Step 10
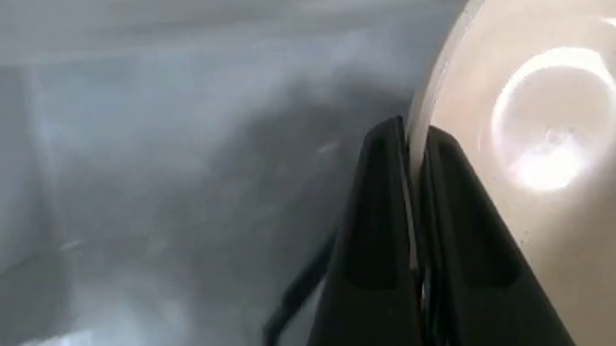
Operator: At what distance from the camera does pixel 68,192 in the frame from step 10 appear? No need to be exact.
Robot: Approx. 65 cm.
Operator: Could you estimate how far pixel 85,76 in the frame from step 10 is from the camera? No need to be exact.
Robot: Approx. 63 cm.
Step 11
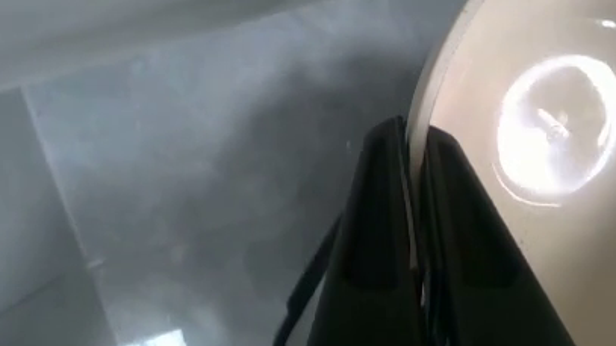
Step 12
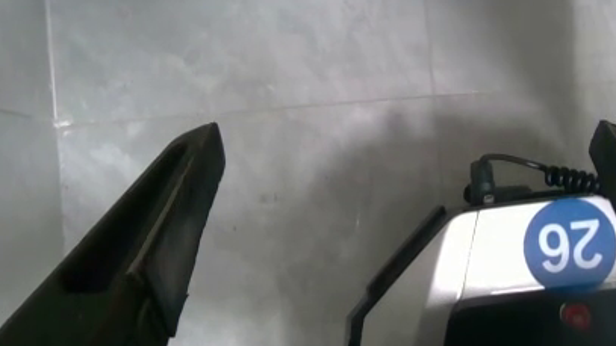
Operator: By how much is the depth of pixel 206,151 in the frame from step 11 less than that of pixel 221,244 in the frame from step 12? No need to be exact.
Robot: 11 cm.
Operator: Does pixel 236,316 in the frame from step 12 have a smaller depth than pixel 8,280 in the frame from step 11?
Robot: No.
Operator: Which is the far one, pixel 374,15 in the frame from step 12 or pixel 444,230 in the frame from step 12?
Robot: Pixel 374,15 in the frame from step 12.
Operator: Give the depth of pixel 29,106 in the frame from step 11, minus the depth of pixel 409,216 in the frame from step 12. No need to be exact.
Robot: -10 cm.
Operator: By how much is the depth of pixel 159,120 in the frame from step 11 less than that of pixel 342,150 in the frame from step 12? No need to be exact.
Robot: 10 cm.
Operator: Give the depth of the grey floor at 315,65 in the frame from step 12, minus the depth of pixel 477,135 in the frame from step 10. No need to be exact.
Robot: 57 cm.
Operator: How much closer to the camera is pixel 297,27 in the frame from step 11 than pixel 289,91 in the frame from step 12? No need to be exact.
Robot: 14 cm.
